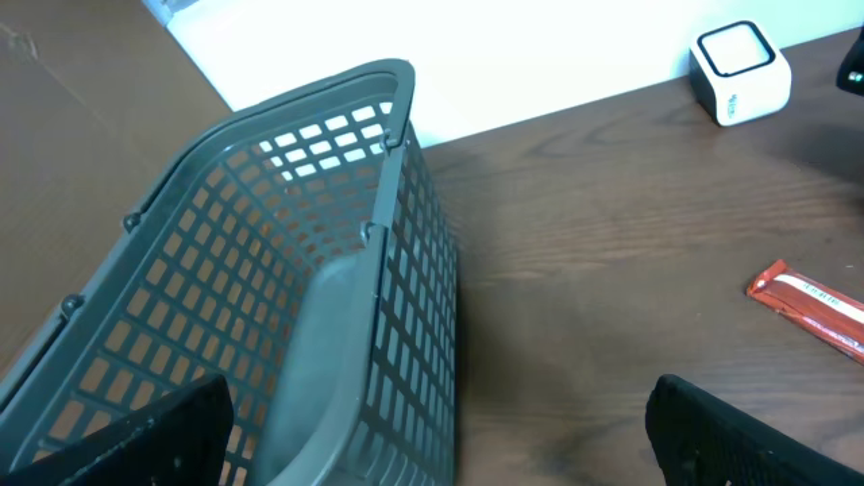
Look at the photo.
what sideways move puts the gripper in line with the reddish packet? Report lengths in centimeters. A rough figure will do. Number only. Count left as positive.
Answer:
-34
Find the distance between the reddish packet and the camera. Report lengths in centimeters. A rough figure will do. Number only.
Answer:
39
